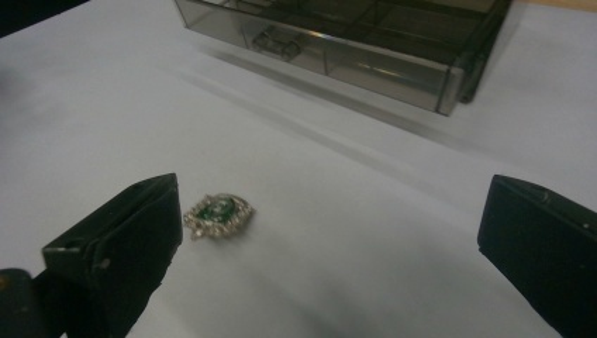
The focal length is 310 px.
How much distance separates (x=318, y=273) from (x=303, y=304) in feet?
0.055

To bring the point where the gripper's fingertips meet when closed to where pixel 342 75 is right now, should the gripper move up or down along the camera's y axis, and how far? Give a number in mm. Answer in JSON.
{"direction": "up", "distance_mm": 67}

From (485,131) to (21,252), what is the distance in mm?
298

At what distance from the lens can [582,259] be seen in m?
0.062

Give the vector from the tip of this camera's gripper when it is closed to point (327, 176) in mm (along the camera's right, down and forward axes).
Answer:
(10, -4, 78)

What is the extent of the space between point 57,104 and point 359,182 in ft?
0.916

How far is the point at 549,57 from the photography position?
0.780ft

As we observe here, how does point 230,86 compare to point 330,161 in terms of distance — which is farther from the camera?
point 230,86

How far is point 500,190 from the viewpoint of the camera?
0.265 ft

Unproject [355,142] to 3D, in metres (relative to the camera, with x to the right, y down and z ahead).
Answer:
(0.039, -0.018, 0.206)

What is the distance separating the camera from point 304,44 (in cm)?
18.9

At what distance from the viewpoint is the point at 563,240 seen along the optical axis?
0.065m

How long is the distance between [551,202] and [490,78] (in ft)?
0.650

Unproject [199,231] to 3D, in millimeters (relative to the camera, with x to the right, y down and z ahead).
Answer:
(-52, 33, 161)

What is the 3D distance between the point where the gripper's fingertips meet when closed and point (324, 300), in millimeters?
64

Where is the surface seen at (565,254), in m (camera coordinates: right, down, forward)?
(0.058, 0.018, 0.065)

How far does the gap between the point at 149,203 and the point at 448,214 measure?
0.494 ft

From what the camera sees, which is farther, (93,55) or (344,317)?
(93,55)

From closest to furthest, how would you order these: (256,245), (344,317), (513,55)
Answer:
(344,317), (256,245), (513,55)

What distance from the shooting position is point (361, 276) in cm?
15.1

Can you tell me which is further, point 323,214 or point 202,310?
point 323,214

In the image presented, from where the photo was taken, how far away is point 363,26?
8.97 inches

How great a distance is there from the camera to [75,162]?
225 mm

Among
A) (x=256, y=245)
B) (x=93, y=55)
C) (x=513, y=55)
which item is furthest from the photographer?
(x=93, y=55)

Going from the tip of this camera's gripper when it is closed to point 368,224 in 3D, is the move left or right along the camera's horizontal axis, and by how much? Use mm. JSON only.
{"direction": "right", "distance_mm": 30}

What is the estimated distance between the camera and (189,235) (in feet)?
0.576

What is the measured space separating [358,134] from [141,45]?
10.47 inches
